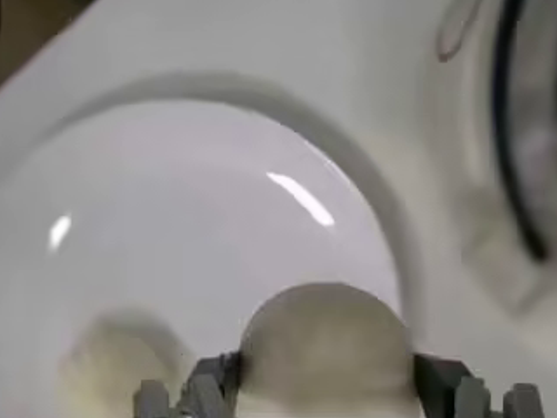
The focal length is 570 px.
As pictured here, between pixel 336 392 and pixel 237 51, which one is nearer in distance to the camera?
pixel 336 392

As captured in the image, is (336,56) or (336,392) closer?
(336,392)

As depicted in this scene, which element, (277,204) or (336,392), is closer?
(336,392)

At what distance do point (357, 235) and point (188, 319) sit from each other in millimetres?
144

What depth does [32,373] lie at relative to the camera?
0.43 meters

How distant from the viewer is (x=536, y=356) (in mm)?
459

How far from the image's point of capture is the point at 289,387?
0.712 feet

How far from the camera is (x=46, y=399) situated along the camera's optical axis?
0.43 m

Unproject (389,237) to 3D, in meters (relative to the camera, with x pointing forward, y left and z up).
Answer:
(0.443, -0.087, -0.023)

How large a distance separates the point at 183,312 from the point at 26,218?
0.13 m

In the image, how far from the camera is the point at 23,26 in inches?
43.37

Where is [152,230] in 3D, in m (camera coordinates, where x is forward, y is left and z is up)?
(0.427, 0.093, -0.017)

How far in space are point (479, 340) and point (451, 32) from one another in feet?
0.80

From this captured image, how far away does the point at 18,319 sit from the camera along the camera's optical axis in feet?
1.40

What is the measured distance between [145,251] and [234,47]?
0.538 ft

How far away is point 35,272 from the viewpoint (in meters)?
0.42

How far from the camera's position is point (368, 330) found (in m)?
0.22

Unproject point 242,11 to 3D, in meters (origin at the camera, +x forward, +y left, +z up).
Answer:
(0.423, 0.026, 0.143)

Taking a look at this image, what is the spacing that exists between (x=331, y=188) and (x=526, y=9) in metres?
0.18

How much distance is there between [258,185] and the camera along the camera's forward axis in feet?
1.38

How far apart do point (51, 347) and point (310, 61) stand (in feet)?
0.95
